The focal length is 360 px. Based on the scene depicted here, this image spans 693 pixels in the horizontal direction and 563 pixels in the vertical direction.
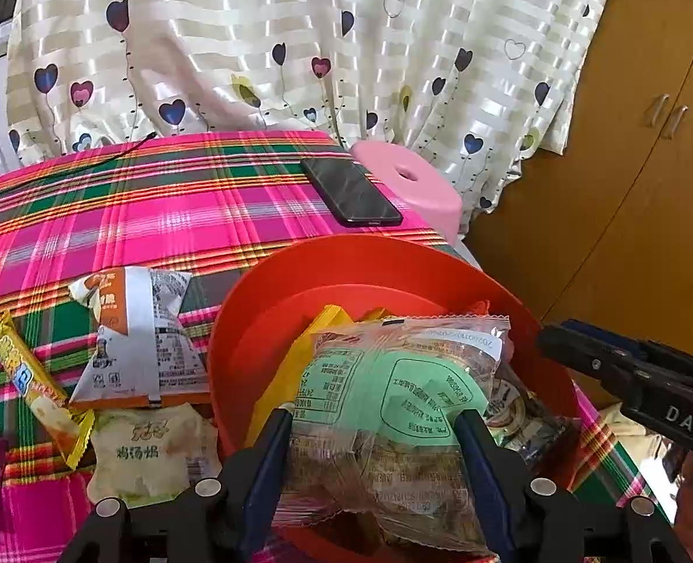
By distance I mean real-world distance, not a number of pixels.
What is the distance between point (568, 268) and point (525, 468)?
0.935 metres

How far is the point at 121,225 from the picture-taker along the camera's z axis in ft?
0.971

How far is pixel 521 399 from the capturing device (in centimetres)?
17.9

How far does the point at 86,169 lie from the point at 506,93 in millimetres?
844

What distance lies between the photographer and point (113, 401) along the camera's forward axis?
15.5cm

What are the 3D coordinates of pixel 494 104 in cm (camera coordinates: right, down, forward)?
(33.9, -43.6, 73.0)

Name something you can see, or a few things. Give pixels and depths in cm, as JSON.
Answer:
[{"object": "red bowl", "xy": [374, 262], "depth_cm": 27.4}, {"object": "green-labelled snack bag", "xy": [403, 402], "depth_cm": 9.5}, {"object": "plaid cloth", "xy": [171, 210], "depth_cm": 32.9}]

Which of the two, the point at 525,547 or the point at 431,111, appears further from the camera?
the point at 431,111

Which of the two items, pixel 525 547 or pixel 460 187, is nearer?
pixel 525 547

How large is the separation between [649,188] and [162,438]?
959mm

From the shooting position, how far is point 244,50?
50.2cm

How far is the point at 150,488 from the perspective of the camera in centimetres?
12.8

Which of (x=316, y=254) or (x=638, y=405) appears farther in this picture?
(x=316, y=254)

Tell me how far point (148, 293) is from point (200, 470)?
0.318 ft

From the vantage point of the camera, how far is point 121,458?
0.433 ft

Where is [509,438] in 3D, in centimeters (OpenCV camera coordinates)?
(8.8, 8.3, 16.5)

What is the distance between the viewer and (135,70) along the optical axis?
448 millimetres

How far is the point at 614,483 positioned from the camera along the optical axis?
188mm
